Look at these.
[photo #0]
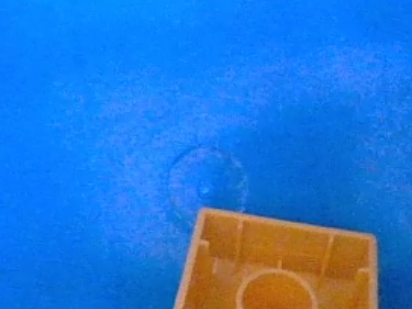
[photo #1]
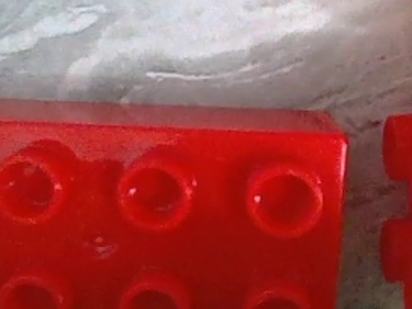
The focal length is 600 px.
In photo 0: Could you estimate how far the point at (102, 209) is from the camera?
~12.0 cm
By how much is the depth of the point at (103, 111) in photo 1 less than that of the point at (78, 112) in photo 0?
3.5 cm
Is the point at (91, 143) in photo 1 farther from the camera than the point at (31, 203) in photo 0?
no
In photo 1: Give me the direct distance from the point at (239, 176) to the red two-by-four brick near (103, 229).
~2.0 cm
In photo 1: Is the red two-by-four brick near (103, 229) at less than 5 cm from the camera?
no
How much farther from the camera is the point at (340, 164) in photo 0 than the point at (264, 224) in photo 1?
4.0 cm
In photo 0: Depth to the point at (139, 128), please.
~11.9 cm
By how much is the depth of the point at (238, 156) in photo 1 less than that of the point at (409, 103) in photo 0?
3.7 cm
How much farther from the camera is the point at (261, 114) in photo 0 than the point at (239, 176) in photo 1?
4.0 cm
